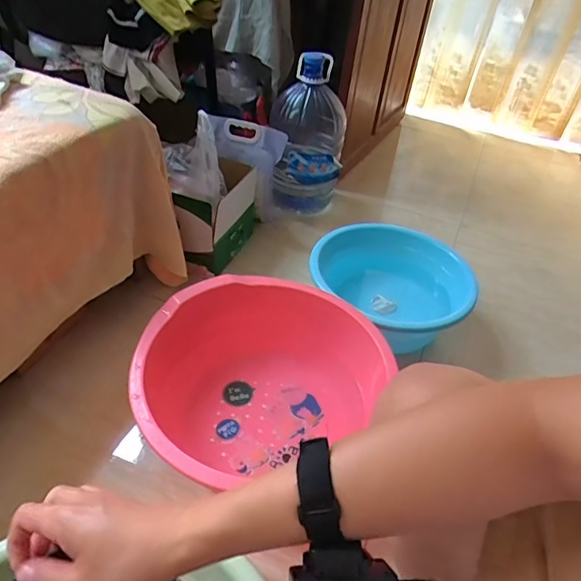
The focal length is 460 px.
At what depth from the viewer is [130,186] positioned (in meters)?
1.007

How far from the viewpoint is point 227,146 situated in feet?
4.308

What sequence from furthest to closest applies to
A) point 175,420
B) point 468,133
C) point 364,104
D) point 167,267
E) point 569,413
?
point 468,133, point 364,104, point 167,267, point 175,420, point 569,413

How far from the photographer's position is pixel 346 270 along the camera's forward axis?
128.5 centimetres

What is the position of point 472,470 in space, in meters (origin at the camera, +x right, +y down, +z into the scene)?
(0.116, 0.115, 0.293)

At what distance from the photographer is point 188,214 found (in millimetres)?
1181

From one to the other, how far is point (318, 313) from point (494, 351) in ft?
1.666

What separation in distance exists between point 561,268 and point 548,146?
4.004 feet

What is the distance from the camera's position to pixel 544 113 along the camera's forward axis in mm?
2343

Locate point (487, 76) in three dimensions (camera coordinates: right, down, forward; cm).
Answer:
(96.2, -104.3, 224.3)

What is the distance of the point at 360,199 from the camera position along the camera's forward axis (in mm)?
1751

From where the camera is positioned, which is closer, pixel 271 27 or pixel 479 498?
pixel 479 498

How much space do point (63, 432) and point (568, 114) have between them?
2.625 m

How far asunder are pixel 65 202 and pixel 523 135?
92.65 inches

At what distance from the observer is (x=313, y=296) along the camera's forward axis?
1.000 metres

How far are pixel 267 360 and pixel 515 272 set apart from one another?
0.892 m

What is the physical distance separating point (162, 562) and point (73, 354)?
89.9cm

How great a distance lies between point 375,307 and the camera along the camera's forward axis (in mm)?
1231

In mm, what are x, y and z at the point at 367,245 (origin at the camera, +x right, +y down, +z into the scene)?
(214, -124, 1273)

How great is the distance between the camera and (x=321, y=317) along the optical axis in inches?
38.99

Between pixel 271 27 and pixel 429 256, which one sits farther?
pixel 271 27

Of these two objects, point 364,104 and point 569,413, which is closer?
point 569,413

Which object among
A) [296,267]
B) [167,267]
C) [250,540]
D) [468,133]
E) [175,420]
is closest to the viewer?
[250,540]
